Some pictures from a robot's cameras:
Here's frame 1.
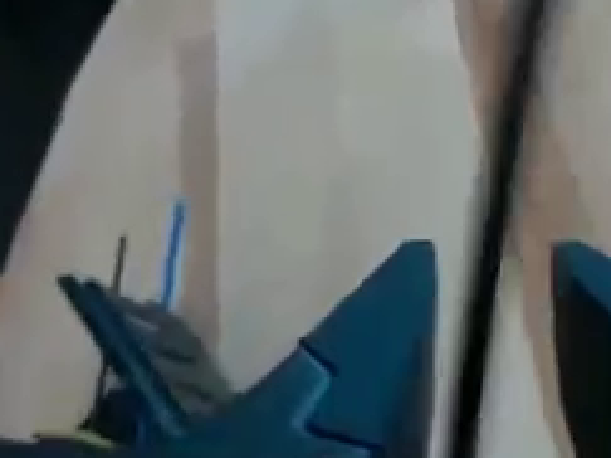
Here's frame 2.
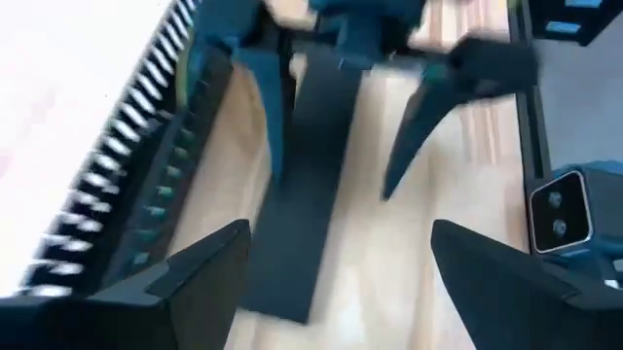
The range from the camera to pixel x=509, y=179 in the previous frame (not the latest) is 0.214 m.
